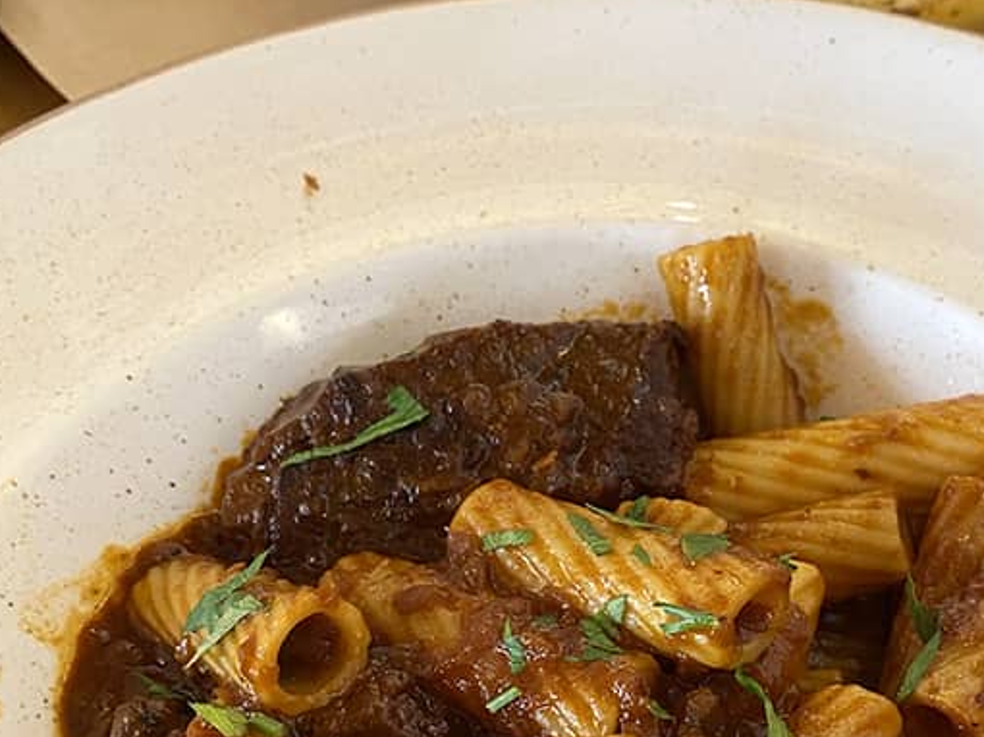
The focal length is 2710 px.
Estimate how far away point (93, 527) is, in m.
0.369
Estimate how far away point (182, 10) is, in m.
0.489
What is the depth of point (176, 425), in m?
0.378
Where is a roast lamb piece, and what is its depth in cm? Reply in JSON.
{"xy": [465, 436], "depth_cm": 37.9}
